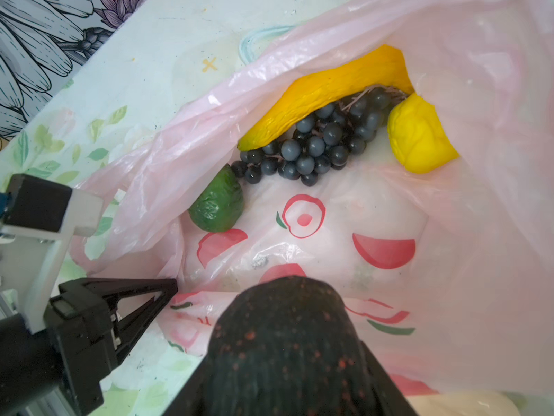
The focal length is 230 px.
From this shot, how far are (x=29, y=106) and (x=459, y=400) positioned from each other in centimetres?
61.9

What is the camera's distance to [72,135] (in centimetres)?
32.9

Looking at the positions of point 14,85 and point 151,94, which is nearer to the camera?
point 151,94

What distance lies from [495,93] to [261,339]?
0.142 meters

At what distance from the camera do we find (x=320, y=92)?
0.617ft

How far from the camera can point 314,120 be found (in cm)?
22.0

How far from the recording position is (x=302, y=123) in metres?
0.218

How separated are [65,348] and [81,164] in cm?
24.5

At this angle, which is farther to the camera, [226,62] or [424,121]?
[226,62]

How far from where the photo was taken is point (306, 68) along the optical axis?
133mm

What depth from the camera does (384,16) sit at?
11.6cm

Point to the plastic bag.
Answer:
(503, 180)

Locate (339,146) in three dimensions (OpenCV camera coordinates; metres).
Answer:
(0.059, -0.053, 0.216)

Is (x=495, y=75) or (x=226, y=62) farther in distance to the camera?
(x=226, y=62)

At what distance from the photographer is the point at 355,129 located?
0.731 feet

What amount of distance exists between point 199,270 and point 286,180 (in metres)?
0.132

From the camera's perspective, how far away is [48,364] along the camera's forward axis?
0.153m

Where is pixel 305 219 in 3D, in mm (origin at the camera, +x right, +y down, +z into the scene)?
(32, 12, 245)
